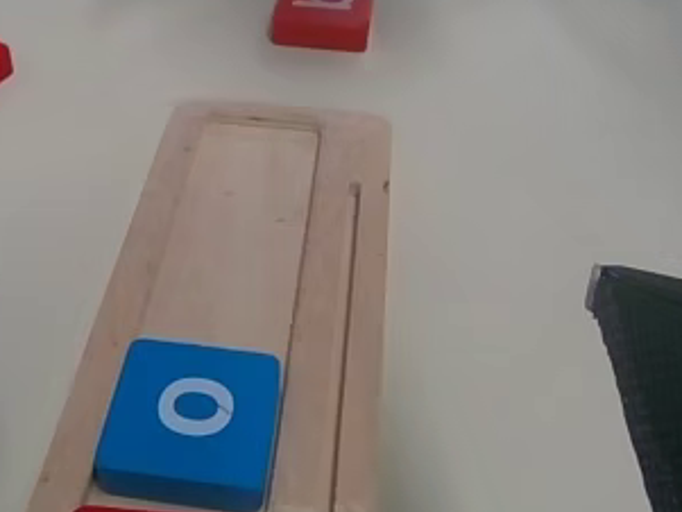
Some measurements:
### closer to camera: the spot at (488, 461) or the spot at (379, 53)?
spot at (488, 461)

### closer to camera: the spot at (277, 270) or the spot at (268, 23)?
spot at (277, 270)

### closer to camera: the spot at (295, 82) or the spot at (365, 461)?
spot at (365, 461)

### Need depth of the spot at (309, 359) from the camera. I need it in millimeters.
173

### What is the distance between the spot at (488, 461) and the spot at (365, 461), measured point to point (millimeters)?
33

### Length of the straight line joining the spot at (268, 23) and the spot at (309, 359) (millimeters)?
161

